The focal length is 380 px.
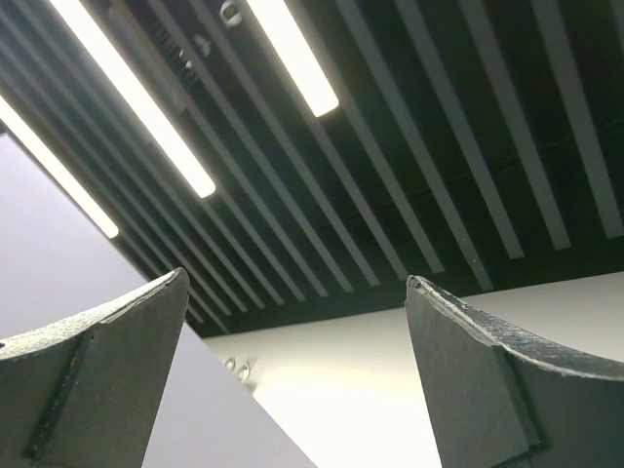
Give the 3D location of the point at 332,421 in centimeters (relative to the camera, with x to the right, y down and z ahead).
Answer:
(9.2, 75.7, 155.2)

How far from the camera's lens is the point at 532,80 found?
1155 mm

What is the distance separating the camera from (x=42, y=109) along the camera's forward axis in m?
1.901

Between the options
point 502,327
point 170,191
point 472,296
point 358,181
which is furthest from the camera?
point 170,191

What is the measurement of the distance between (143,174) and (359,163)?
45.79 inches

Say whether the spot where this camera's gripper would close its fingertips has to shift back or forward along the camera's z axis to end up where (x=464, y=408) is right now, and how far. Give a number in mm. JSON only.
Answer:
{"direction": "back", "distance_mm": 57}

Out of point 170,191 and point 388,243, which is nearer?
point 388,243

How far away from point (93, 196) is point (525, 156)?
7.090 ft

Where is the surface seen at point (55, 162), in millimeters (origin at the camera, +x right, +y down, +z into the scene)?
(-1417, -411, 2094)

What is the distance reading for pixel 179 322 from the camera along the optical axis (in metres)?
0.143

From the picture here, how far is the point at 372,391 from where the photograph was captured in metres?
1.573

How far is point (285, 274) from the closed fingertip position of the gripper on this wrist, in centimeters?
185.6

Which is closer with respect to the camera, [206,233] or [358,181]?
[358,181]

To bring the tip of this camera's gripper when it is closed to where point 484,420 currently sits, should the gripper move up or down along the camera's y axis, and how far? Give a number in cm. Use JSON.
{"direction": "down", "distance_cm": 2.2}

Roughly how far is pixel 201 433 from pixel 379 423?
0.779 metres

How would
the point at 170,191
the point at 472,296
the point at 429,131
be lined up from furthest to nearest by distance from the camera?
the point at 170,191 > the point at 472,296 > the point at 429,131

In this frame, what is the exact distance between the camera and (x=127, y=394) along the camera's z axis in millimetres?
102

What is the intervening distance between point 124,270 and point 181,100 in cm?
97.5

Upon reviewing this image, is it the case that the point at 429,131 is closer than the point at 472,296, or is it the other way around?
the point at 429,131

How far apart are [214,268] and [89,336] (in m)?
2.197

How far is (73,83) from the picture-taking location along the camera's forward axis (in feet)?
5.902

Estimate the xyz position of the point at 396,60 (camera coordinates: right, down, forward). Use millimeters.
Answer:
(277, -567, 1224)

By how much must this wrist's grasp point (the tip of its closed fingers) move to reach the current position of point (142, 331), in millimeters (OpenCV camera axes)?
(-43, 10, -39)

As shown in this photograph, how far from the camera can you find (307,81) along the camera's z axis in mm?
1308

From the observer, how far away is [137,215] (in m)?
2.174

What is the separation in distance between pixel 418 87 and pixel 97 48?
132.5 cm

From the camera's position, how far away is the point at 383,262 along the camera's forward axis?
1759 mm
